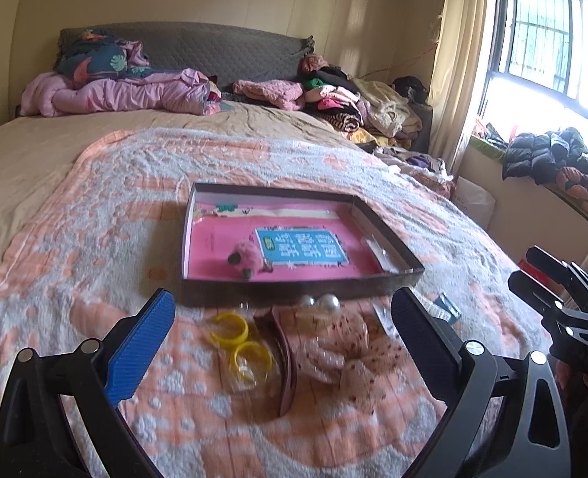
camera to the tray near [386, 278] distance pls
30.5cm
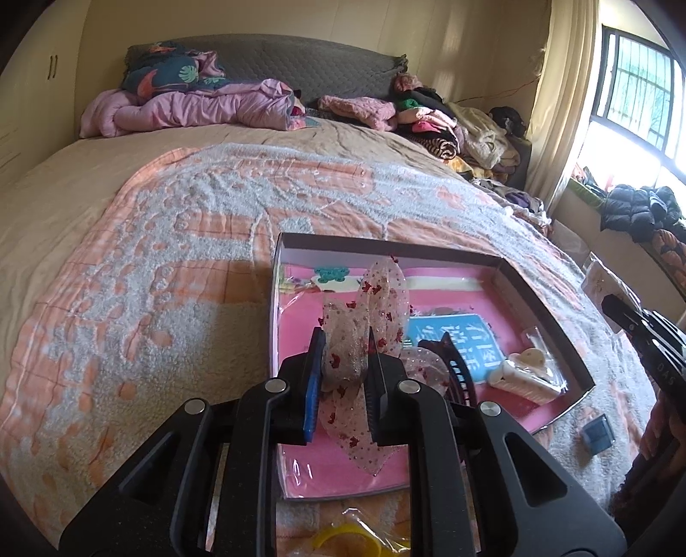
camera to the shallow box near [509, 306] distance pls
29.5cm
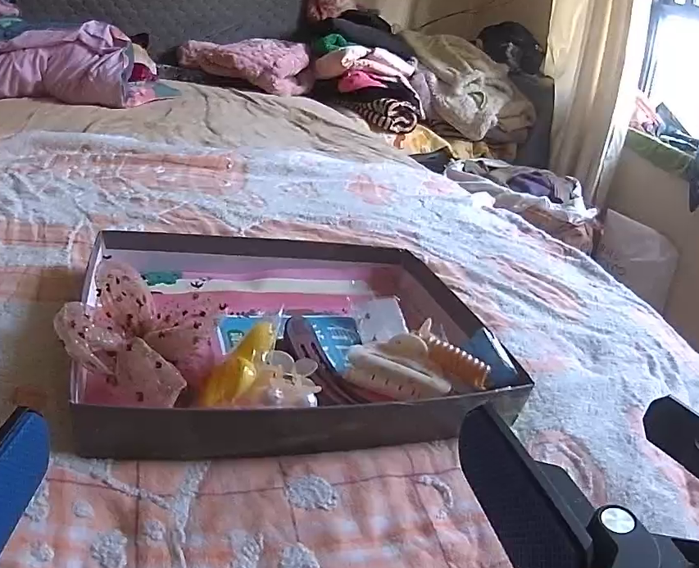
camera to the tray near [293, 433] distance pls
27.0cm
